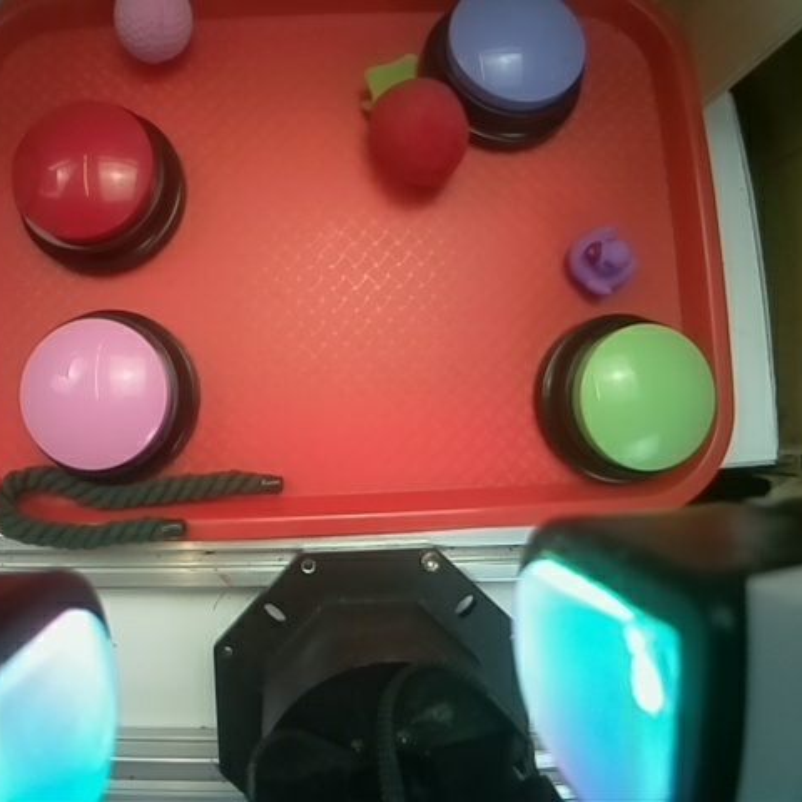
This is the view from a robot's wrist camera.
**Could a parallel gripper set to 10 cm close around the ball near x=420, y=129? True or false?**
true

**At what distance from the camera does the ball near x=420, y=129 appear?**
about 25 cm

